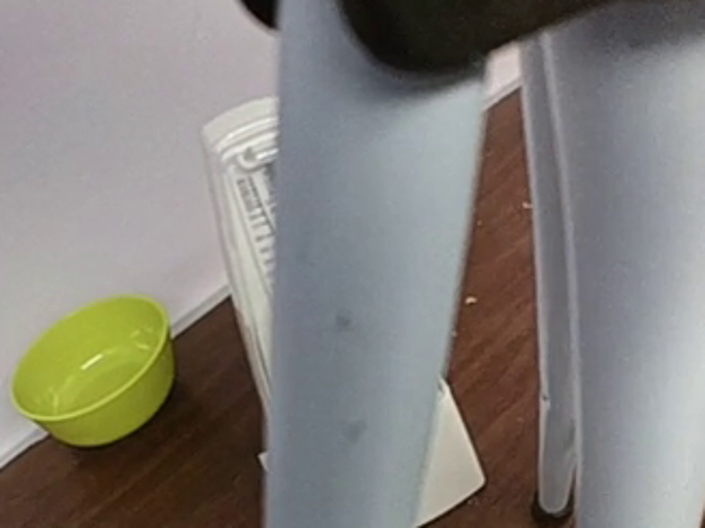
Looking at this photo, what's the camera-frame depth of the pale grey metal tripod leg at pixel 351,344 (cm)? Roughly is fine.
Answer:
5 cm
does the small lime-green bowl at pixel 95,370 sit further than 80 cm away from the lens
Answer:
No
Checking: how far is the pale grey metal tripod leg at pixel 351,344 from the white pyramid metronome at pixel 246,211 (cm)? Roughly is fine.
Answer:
22 cm
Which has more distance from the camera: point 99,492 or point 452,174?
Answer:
Point 99,492
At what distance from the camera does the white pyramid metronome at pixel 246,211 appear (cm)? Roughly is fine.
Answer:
27 cm
